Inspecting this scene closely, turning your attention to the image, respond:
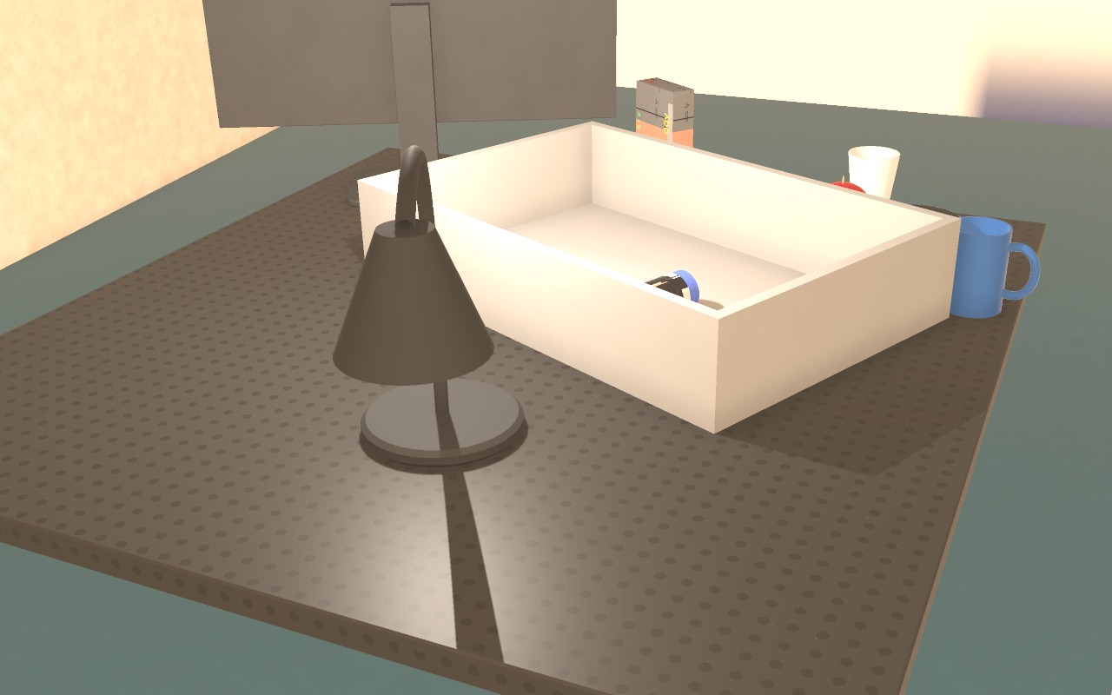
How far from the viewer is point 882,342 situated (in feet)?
4.399

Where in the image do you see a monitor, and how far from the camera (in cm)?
(410, 63), 179.2 cm

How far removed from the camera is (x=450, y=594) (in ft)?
3.156

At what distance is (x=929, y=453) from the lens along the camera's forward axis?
114.5 centimetres

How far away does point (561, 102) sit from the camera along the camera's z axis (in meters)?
1.848

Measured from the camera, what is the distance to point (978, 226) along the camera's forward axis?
1441mm

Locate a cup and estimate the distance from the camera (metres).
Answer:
[873,168], 1.710 metres

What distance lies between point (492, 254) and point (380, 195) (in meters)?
0.219

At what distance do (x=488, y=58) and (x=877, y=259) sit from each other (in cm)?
76.4

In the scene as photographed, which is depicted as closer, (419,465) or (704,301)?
(419,465)

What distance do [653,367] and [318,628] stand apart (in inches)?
17.12

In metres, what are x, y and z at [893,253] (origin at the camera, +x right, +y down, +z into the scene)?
(0.354, -0.099, 1.300)

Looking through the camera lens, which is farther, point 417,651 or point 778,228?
point 778,228

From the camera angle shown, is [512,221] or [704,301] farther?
[512,221]

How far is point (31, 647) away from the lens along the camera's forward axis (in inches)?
93.27

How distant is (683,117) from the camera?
1727 millimetres

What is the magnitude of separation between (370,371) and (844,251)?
2.720 feet

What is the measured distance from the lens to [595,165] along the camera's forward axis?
1.785m

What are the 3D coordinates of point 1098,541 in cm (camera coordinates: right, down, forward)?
(114.7, 41.1, 262.0)
